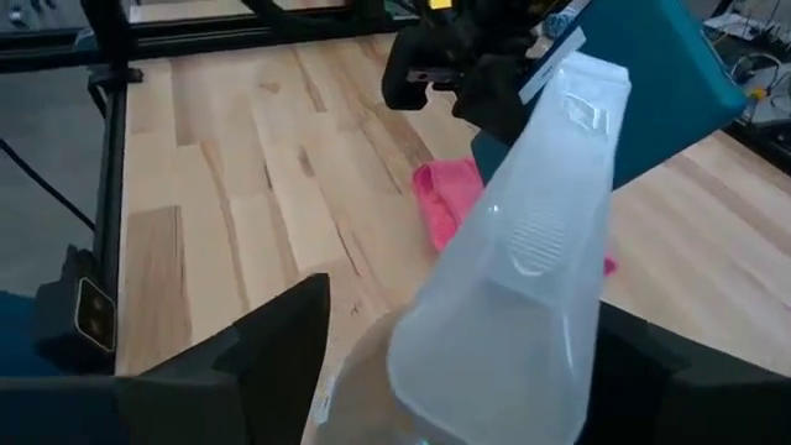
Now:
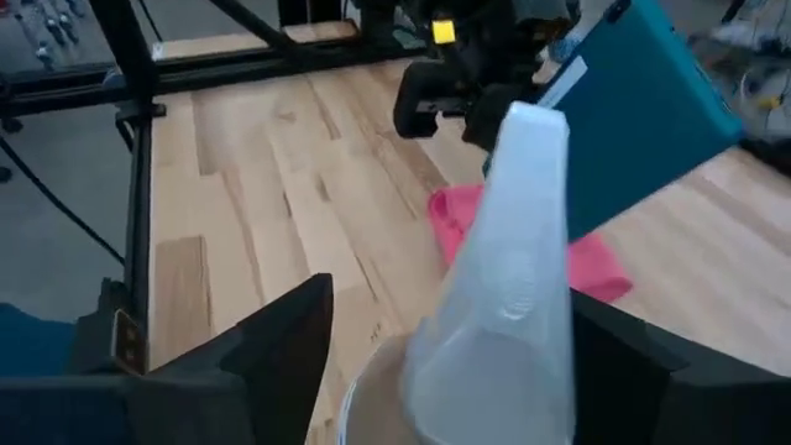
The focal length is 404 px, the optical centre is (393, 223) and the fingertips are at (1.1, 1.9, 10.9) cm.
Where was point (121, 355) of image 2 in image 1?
[85, 326]
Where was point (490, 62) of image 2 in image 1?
[483, 33]
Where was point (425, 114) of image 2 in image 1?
[415, 84]
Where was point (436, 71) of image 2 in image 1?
[429, 37]
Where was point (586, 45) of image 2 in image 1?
[583, 18]
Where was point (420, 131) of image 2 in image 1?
[409, 104]
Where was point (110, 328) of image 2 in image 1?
[74, 297]
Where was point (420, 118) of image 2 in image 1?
[410, 88]
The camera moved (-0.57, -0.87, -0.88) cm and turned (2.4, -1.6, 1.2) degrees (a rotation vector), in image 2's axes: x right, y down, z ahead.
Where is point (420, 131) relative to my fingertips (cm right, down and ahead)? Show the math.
Match in image 1: (409, 104)
Lens distortion: small
Corrected for the turn = (409, 104) rotated by (-2.4, 1.6, -1.2) degrees = (418, 122)
Parallax in y = 122 - 131 = -9 px, too small to triangulate
Depth by eye ~ 32.9 cm
Right of the camera = (x - centre x) * depth / focal length = (420 - 393) * 32.9 / 404 = 2.2 cm
Down from the camera = (y - centre y) * depth / focal length = (131 - 223) * 32.9 / 404 = -7.5 cm
From the fingertips = (right, down, depth) - fingertips = (2.2, -7.5, 32.9) - (1.1, 1.9, 10.9) = (1.1, -9.4, 22.0) cm
Is that point where the fingertips would close? no
